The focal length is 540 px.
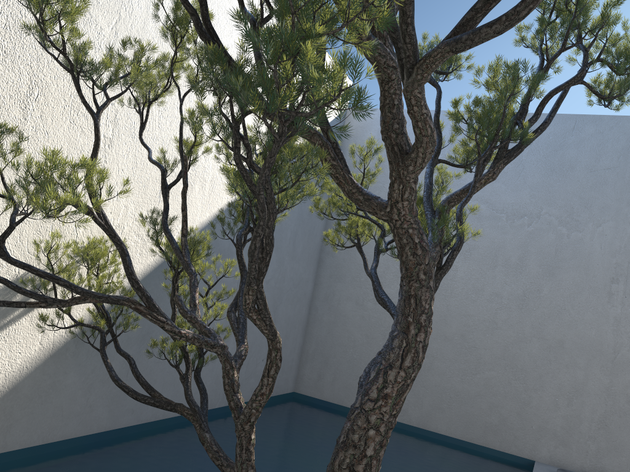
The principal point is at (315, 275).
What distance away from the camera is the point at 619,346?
4056mm

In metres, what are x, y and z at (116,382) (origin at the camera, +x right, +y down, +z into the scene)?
(-0.83, 0.45, 2.28)

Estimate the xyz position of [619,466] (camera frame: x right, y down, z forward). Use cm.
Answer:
(223, 140, 398)

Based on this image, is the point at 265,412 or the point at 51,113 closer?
the point at 51,113

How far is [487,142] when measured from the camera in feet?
6.96

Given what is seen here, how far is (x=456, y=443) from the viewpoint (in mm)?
4476

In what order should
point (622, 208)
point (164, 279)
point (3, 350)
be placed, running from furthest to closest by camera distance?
point (622, 208)
point (164, 279)
point (3, 350)

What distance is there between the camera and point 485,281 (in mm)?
4506

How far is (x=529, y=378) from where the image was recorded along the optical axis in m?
4.29

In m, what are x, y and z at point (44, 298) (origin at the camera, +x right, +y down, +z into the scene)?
(-0.86, 0.07, 1.73)

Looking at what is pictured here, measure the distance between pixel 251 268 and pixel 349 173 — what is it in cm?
58

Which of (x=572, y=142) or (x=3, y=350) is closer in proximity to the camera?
(x=3, y=350)

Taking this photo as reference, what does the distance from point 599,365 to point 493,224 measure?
1358 mm

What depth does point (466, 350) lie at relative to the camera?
14.8 feet

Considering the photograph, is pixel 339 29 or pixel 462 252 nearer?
pixel 339 29

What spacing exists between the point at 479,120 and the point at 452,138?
0.32m

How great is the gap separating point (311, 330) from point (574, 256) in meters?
2.34

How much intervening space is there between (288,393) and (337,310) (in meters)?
0.90

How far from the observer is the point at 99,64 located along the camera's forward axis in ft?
5.87

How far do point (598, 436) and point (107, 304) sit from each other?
358cm

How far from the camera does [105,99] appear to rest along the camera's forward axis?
8.79 ft

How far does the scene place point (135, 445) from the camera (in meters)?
3.04

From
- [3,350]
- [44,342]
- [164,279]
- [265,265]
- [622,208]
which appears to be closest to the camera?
[265,265]
